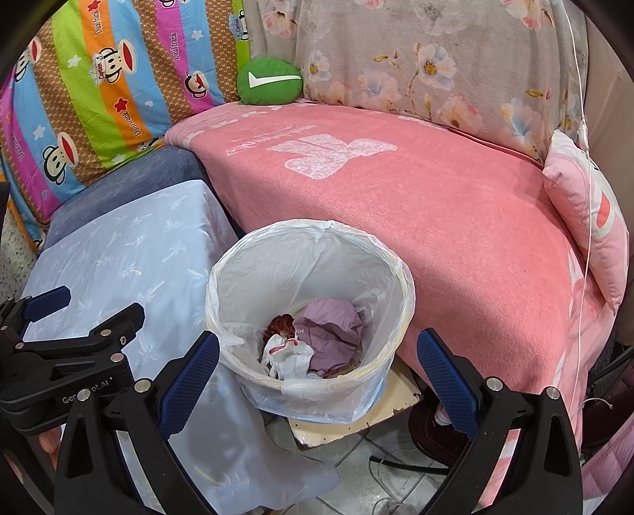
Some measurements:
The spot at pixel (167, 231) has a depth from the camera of 39 centimeters.
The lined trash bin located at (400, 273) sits 29 centimeters from the camera.
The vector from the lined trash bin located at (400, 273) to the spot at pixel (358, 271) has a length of 10 centimeters.
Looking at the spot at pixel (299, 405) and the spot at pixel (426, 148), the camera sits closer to the spot at pixel (299, 405).
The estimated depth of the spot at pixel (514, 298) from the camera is 23 centimeters.
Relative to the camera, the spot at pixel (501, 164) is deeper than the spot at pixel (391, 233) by 17 centimeters.
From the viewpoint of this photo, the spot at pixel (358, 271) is 37 centimeters away.
